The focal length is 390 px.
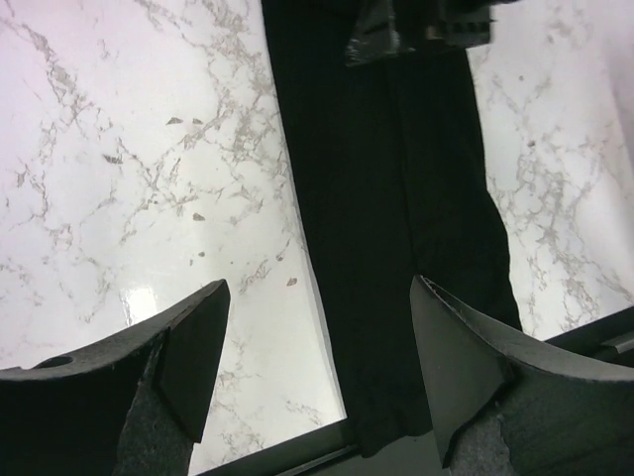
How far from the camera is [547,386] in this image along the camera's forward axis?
0.194 feet

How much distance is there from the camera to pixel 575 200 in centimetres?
48.1

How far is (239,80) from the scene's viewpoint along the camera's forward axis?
376mm

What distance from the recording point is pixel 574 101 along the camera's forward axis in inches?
19.59

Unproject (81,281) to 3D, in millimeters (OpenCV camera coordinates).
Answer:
(-201, 35, 321)

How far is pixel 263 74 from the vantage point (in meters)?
0.38

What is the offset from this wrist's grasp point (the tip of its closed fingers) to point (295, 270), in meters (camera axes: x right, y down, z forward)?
(-0.024, 0.011, 0.223)

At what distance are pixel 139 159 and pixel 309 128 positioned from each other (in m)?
0.16

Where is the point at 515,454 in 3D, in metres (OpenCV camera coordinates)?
(0.036, 0.040, 0.071)

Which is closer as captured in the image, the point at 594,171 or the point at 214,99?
the point at 214,99

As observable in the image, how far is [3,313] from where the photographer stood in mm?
303

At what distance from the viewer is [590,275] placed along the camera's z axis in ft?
1.56

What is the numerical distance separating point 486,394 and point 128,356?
74mm

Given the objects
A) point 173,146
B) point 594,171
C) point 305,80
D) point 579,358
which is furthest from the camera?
point 594,171

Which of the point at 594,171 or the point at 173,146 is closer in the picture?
the point at 173,146

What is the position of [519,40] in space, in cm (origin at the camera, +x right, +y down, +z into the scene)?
(24.8, -25.1, 48.3)

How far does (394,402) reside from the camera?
0.39 meters

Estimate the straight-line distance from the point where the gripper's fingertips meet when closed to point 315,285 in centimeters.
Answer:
22.9

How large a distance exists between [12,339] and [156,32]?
0.957 feet

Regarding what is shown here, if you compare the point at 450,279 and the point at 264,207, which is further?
the point at 450,279

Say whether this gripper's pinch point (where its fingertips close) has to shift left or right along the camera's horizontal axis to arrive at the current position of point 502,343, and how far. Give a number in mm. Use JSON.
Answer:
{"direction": "right", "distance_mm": 42}

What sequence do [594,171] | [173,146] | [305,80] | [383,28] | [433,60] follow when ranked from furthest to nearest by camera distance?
[594,171], [433,60], [305,80], [173,146], [383,28]

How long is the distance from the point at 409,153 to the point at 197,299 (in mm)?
339

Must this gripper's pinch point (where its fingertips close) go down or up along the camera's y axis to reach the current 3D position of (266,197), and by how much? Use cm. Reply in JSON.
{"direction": "up", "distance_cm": 5.8}

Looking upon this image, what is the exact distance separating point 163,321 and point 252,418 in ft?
0.93

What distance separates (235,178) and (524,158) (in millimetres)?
343

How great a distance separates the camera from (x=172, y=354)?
94mm
